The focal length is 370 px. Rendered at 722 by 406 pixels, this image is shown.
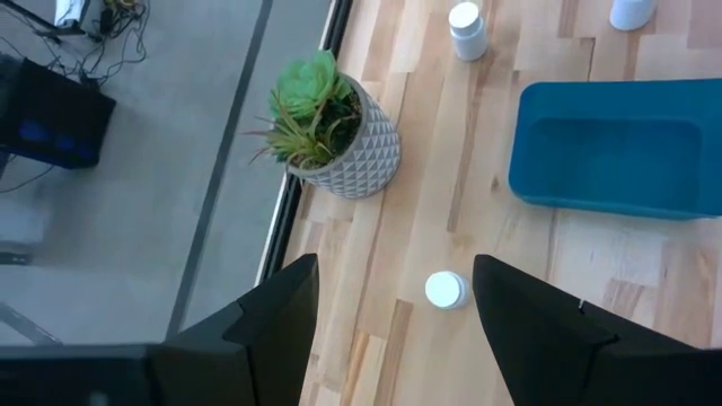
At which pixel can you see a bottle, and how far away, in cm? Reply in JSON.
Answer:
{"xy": [445, 290], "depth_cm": 38.0}

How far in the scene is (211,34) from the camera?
6.976 ft

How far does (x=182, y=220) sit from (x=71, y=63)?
1.765 meters

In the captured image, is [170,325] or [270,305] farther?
[170,325]

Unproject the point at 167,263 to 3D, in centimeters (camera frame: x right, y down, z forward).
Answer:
(-100.5, 29.0, 185.6)

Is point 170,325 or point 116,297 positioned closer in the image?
point 170,325

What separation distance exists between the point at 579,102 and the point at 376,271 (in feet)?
1.028

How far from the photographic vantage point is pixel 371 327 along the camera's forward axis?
0.474m

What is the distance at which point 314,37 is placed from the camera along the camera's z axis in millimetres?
1789

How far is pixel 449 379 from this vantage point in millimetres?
423

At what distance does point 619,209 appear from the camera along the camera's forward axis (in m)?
0.368

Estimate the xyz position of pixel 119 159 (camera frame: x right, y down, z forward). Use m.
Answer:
(-1.491, -0.287, 2.202)

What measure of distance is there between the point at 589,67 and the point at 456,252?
0.275 meters

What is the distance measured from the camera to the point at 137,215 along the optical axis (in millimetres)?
2029

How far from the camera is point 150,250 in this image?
6.314ft

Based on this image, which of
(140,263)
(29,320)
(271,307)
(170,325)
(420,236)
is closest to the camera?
(271,307)

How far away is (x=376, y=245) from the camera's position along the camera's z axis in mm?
497

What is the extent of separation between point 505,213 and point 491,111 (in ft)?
0.450
